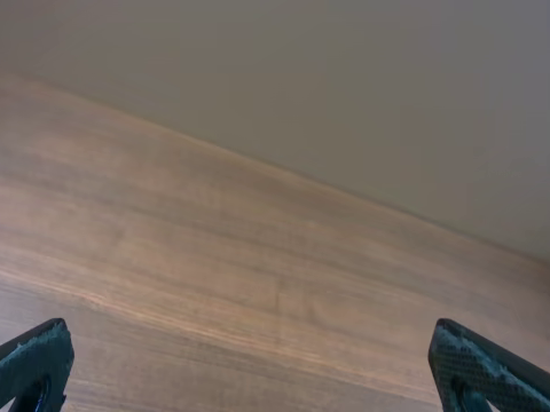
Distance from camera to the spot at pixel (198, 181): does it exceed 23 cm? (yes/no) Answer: yes
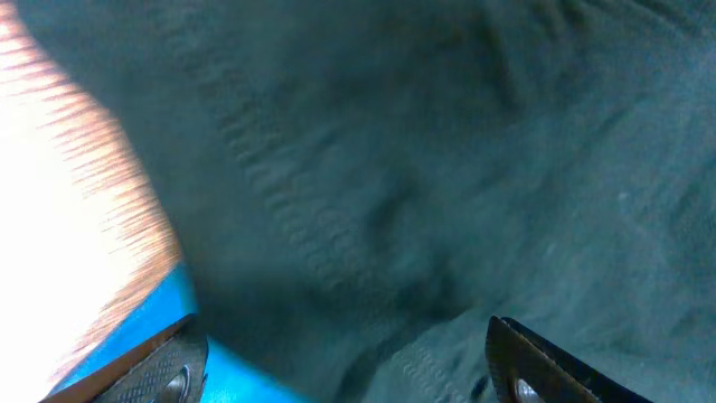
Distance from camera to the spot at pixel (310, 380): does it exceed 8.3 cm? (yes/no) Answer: yes
